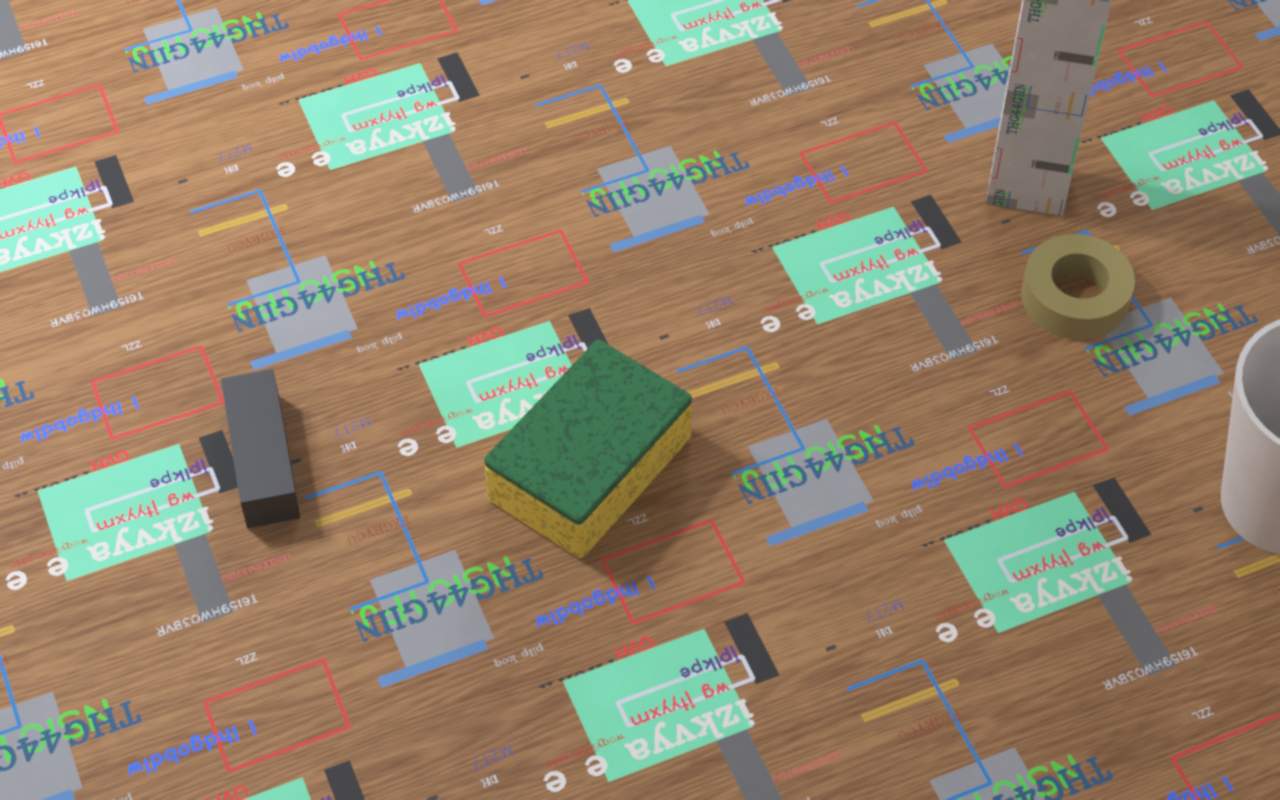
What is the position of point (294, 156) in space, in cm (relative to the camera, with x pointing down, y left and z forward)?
(-14.3, 20.2, 135.9)

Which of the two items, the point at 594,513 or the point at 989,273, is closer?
the point at 594,513

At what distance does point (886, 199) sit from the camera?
52.73 inches

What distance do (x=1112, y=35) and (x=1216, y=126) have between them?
3.59 inches

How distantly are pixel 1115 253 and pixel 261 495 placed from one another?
48.8 cm

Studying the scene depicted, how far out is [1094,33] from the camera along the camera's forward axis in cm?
121.3

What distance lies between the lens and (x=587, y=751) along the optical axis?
1134mm

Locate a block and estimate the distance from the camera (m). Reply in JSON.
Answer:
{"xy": [260, 449], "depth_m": 1.208}

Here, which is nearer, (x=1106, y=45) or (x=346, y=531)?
(x=346, y=531)

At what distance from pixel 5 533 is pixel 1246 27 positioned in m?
0.79

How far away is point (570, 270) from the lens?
130.9 cm

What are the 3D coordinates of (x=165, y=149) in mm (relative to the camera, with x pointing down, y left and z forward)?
(-147, 279, 1362)

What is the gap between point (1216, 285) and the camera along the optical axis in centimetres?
130.2

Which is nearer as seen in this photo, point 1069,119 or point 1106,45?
point 1069,119

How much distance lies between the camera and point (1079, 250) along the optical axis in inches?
50.89

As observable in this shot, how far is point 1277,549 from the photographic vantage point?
47.07 inches

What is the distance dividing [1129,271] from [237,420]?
0.49 metres

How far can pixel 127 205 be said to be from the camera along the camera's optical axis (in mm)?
1337
